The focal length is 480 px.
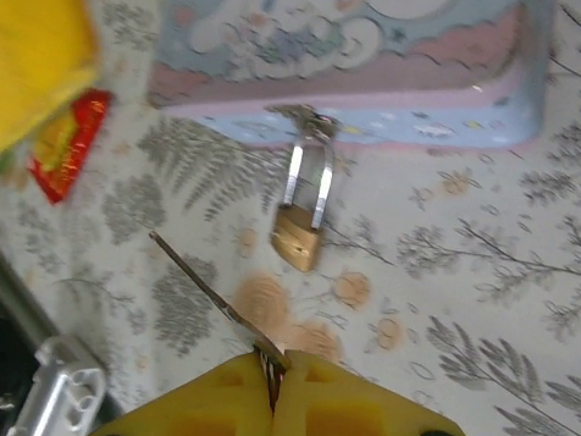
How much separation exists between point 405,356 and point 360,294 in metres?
0.035

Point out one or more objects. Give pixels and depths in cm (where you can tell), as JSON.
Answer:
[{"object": "key", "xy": [208, 291]}, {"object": "padlock", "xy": [299, 228], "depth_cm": 23.7}, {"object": "pale blue cartoon tin", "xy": [361, 3], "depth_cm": 17.5}]

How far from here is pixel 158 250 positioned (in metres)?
0.323

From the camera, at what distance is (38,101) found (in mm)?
88

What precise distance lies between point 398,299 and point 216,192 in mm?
135

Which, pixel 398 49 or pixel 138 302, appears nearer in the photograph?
pixel 398 49

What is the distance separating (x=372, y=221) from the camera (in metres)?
0.240

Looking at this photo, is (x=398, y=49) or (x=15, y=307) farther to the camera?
(x=15, y=307)

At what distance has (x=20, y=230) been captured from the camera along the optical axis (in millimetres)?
436

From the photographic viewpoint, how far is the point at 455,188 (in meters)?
0.220

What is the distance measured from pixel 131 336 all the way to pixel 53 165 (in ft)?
0.570

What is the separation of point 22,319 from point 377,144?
34.2 centimetres

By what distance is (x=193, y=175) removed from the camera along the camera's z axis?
0.317m

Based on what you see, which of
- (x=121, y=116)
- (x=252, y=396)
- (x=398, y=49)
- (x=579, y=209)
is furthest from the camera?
(x=121, y=116)

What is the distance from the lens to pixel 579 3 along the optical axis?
0.668 ft

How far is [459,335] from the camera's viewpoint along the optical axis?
0.683 feet

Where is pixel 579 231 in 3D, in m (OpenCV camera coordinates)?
(0.112, 0.005, 0.190)

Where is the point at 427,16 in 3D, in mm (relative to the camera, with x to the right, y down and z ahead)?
(46, -68, 159)
